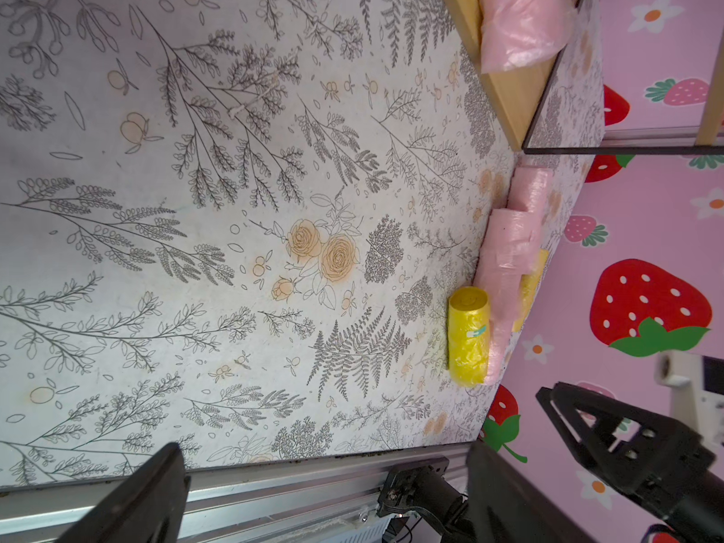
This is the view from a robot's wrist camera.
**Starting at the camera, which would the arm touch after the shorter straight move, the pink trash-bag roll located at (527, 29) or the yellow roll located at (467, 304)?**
the pink trash-bag roll

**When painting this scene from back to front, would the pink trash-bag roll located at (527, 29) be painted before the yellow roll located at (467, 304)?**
no

